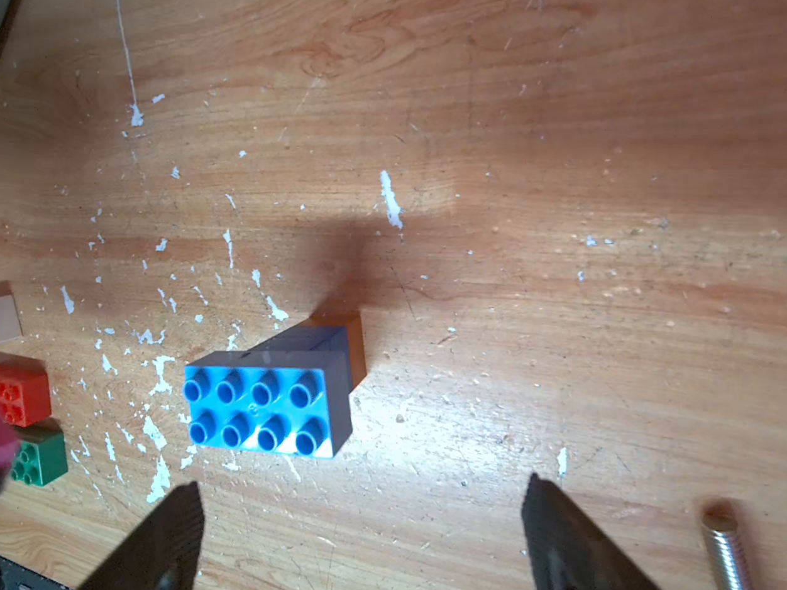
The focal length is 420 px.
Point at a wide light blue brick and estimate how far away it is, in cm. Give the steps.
Location: (262, 408)
Edge pixels: (183, 392), (351, 392)
Span in pixels = 351 - 183 = 168 px
True span ~ 6.7 cm
Distance = focal length * true span / span in pixels = 420 * 6.7 / 168 = 16.8 cm
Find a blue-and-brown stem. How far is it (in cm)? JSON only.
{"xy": [354, 340], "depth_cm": 21.7}
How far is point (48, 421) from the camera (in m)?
0.335
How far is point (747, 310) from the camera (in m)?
0.165
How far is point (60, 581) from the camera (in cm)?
35.4
